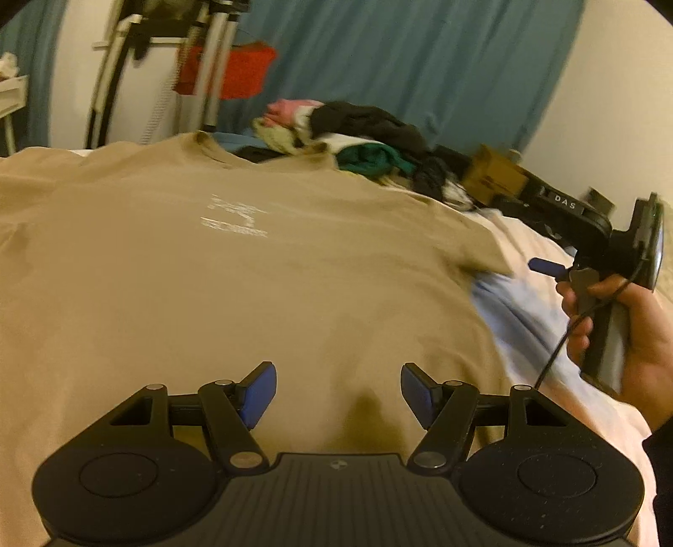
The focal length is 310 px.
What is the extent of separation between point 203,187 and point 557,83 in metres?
2.168

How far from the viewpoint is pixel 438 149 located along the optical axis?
4.871 feet

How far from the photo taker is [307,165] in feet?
1.337

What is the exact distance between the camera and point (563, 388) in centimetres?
27.6

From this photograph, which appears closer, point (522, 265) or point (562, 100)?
point (522, 265)

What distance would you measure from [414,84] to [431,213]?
124.7 centimetres

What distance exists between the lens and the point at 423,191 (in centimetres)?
106.5

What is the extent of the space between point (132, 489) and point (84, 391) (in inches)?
5.30

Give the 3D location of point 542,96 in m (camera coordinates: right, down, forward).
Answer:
(1.253, -1.220, 1.345)

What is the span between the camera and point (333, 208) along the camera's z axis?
34.5 centimetres

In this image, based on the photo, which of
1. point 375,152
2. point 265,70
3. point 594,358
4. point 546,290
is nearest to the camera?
point 594,358

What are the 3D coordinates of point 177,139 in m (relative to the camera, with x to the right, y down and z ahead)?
(-0.220, -0.207, 0.344)

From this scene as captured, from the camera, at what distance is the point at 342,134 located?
0.964 meters

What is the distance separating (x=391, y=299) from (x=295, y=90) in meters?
1.283

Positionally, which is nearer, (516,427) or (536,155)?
(516,427)

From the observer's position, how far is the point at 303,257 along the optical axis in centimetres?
26.9

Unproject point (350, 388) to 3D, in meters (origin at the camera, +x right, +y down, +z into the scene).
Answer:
(0.006, 0.060, 0.192)

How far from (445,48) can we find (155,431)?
172.7cm

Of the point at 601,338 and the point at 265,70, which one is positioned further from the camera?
the point at 265,70

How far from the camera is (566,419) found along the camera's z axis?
6.4 cm

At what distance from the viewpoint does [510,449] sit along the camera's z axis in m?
0.057

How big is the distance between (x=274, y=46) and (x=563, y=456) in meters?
1.459

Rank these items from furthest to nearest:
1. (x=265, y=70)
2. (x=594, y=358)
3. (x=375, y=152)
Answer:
(x=375, y=152), (x=265, y=70), (x=594, y=358)
